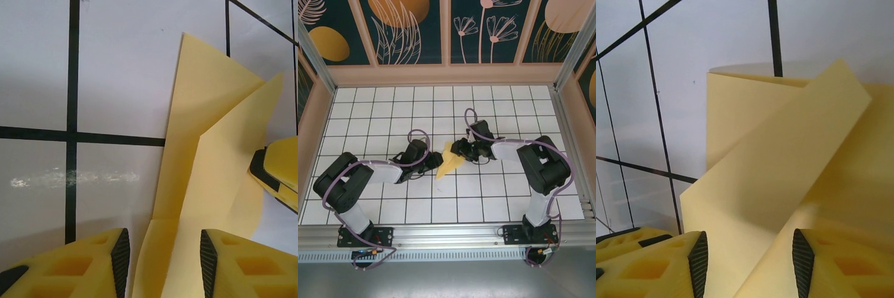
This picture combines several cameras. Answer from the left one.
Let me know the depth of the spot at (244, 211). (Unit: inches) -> 6.2 in
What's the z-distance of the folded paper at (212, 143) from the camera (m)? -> 0.133 m
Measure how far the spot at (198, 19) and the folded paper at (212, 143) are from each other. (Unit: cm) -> 7.3 cm
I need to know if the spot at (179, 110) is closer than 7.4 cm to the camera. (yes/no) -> No
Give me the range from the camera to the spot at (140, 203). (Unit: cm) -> 11.2 cm
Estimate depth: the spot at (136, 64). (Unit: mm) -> 114 mm
